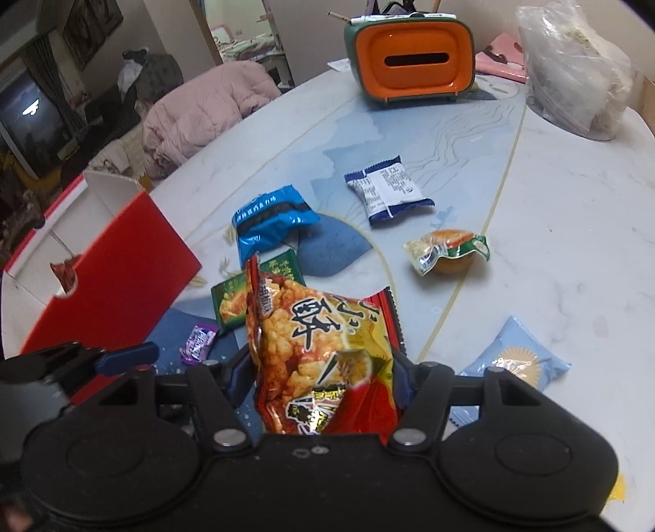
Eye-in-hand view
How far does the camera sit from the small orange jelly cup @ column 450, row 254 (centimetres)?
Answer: about 20.2 cm
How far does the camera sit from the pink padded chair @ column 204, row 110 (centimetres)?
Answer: about 83.2 cm
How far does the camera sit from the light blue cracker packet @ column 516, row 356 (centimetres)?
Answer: about 16.3 cm
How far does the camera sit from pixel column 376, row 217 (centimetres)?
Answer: about 27.2 cm
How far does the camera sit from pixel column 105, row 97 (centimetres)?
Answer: about 211.6 cm
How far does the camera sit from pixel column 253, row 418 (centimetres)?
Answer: about 19.0 cm
